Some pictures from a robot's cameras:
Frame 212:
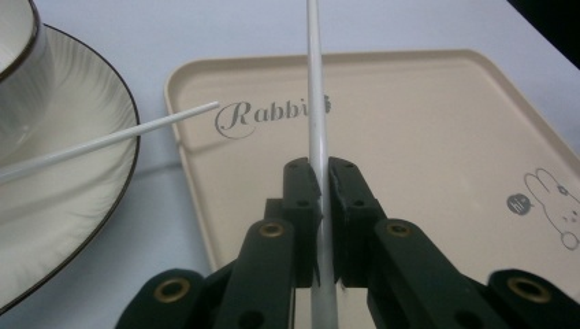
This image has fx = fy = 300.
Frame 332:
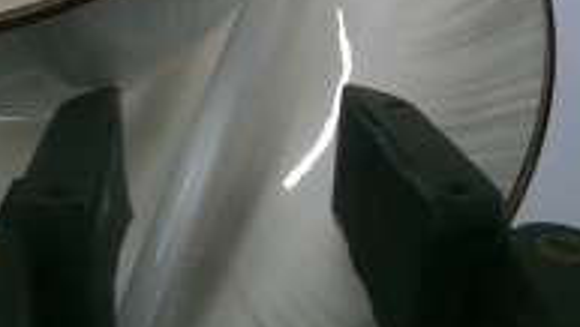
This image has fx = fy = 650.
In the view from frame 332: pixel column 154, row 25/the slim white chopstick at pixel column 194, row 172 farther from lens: the slim white chopstick at pixel column 194, row 172
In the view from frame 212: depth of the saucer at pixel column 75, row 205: 149 millimetres
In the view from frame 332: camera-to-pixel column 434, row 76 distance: 146 millimetres
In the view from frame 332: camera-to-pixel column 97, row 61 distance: 89 millimetres
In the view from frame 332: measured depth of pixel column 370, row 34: 155 millimetres
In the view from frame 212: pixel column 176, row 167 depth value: 185 millimetres
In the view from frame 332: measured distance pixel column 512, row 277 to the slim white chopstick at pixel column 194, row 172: 79 millimetres
